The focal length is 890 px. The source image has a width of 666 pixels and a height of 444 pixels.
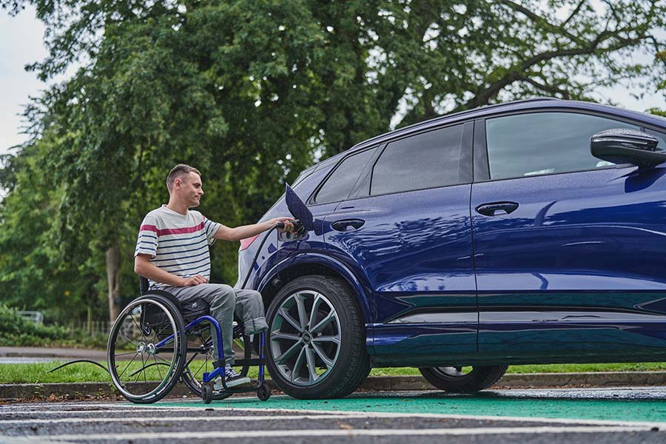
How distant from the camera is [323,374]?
6.06 meters

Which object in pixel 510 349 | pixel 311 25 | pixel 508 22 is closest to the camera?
pixel 510 349

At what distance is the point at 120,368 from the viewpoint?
6848 mm

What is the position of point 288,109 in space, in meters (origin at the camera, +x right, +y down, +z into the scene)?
(-0.91, -2.33, 18.50)

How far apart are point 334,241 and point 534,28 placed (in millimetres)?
16688

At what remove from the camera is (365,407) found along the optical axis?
5.33 m

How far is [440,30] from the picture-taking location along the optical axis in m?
20.2

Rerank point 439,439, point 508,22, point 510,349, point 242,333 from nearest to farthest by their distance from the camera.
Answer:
point 439,439
point 510,349
point 242,333
point 508,22

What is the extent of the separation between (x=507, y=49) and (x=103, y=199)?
32.9 ft

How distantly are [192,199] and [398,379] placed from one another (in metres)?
3.35

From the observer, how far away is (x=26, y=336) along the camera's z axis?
2733cm

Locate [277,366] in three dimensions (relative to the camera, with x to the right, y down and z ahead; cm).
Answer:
(-39, 103, 631)

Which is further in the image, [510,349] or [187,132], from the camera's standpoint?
[187,132]

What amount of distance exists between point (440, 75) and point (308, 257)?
12.8 metres

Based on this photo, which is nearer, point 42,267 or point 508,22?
point 508,22

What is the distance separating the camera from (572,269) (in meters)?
5.20

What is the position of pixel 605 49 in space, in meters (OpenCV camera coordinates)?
(6.48, -4.09, 21.16)

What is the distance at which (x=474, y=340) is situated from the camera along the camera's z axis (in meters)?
5.50

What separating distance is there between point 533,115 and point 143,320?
3.03 metres

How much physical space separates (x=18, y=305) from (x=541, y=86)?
1440 inches

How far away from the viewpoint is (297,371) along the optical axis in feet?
20.4

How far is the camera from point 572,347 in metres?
5.21

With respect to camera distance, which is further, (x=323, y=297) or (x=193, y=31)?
(x=193, y=31)
